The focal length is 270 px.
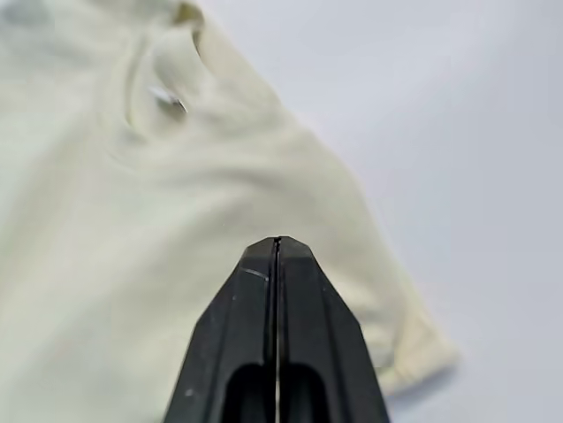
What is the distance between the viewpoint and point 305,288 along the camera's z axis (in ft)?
0.210

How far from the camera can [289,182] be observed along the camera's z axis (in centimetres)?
13.7

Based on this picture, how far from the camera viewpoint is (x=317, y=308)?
60mm

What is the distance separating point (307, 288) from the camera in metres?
0.064

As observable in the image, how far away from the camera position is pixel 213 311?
6.0 cm

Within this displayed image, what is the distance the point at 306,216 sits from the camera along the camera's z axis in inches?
5.15

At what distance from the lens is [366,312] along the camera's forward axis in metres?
0.113

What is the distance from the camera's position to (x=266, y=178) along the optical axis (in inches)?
5.42

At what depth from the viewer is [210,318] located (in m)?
0.059
